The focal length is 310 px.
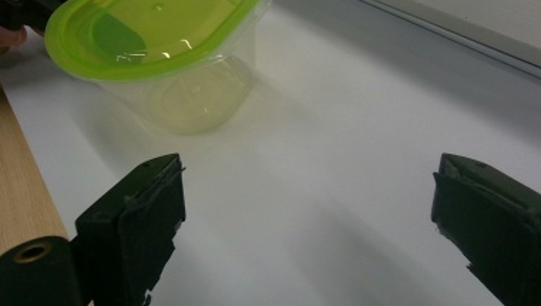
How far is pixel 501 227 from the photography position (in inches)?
2.55

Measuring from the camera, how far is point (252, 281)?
0.138 metres

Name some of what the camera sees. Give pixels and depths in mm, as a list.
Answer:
- tub (157, 30): 153 mm

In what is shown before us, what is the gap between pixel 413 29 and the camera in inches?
8.07

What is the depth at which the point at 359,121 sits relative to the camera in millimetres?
174

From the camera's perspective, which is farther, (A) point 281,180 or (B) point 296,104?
(B) point 296,104

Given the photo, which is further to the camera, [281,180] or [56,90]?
[56,90]

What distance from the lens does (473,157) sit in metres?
0.151

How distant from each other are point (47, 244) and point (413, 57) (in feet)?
0.665

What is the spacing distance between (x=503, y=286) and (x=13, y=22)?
26.2 centimetres

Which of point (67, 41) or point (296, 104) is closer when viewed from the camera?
point (67, 41)

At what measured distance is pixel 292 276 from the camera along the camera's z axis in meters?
0.136

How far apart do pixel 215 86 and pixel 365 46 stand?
0.103 metres

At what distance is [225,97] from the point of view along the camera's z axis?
0.200 meters

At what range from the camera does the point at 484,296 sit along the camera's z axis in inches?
4.73

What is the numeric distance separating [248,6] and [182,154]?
8.8 cm

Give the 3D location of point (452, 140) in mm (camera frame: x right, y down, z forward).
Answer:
(95, -7, 158)

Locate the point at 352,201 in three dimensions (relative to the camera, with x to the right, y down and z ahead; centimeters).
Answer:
(4.0, 2.4, 15.0)
